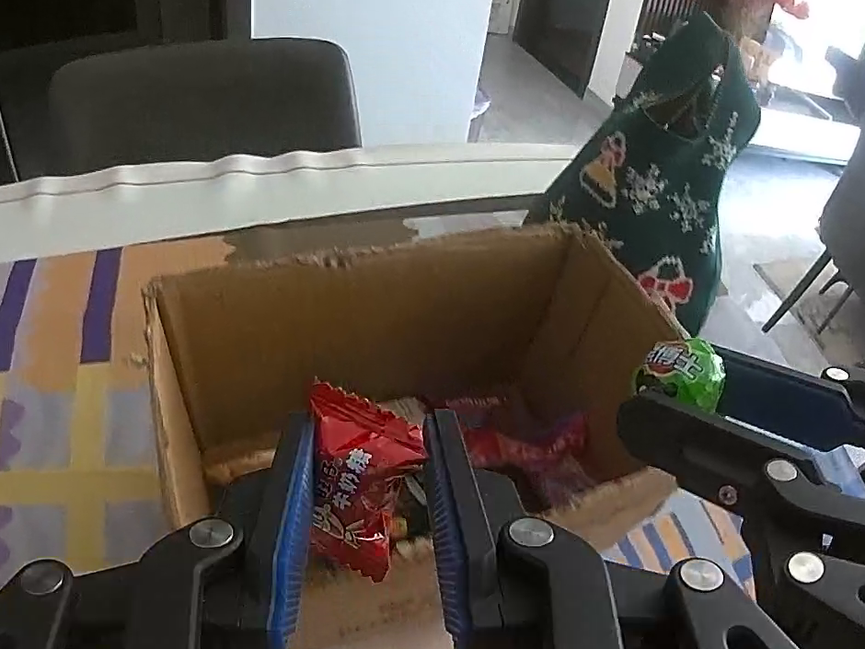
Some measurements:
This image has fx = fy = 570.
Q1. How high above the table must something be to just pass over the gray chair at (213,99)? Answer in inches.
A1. 3.8

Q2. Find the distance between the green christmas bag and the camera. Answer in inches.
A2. 14.2

